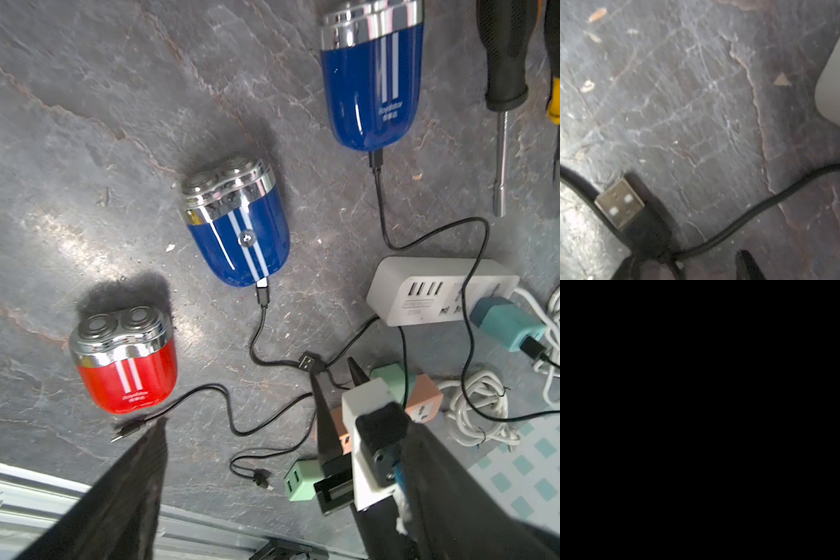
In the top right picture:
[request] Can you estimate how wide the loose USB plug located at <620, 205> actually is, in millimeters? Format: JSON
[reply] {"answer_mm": 15}
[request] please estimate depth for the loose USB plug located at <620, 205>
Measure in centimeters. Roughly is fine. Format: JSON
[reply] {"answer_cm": 9}
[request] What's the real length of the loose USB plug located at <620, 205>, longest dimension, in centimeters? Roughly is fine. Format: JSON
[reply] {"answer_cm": 3}
